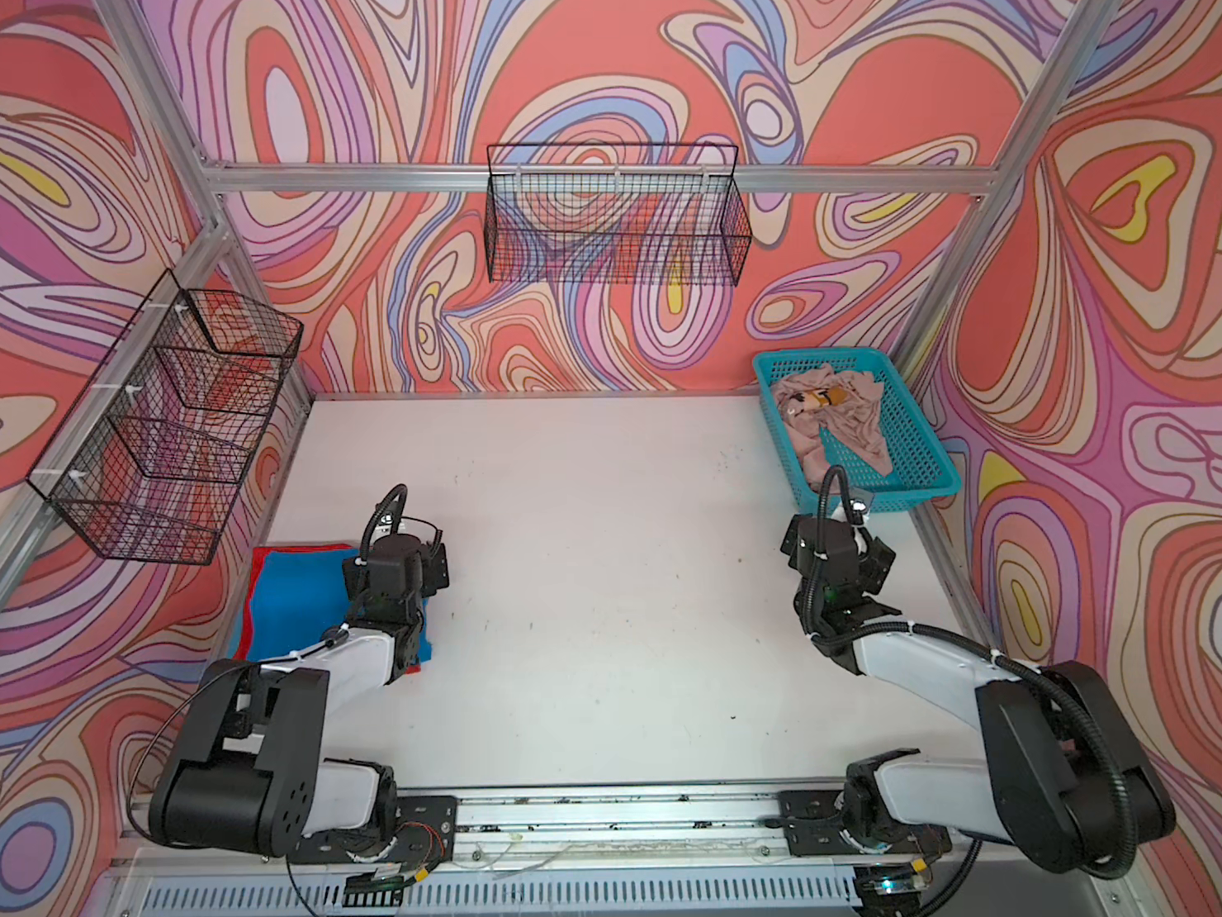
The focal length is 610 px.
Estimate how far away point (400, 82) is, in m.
0.853
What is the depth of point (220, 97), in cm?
85.2
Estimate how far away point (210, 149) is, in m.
0.900
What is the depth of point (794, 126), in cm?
91.0
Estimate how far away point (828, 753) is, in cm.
80.6
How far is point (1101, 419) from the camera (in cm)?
76.3
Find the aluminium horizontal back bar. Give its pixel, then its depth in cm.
(216, 172), 89.5 cm
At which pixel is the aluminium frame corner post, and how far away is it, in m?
(992, 220), 0.973 m
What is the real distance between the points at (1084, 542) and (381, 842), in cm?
93.6
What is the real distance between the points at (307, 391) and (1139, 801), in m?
1.308
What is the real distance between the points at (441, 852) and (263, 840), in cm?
37.7
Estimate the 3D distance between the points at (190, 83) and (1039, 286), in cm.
122.4
